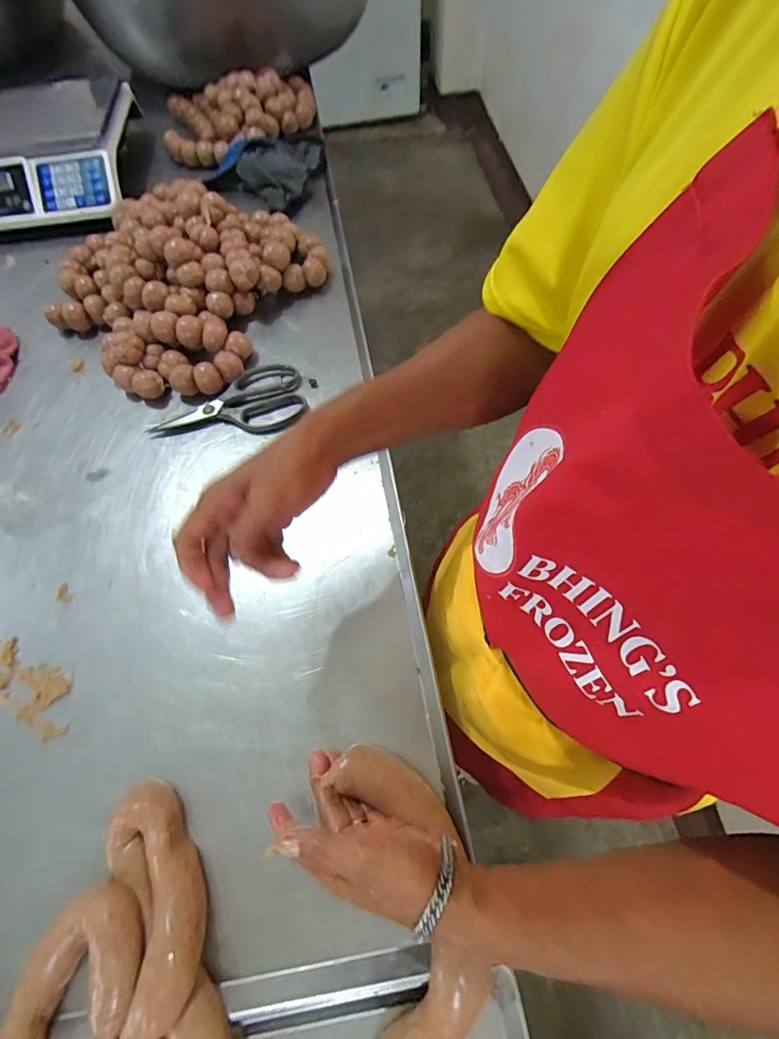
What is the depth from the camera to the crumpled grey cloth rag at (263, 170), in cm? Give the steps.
Opposite edges: (204, 174), (320, 174)
Real size across the view: about 21.5 cm
Size in pixels = 320 - 204 = 116 px
Focal length: about 440 px
Distance from the camera = focal length * real size / size in pixels = 440 * 21.5 / 116 = 81.6 cm
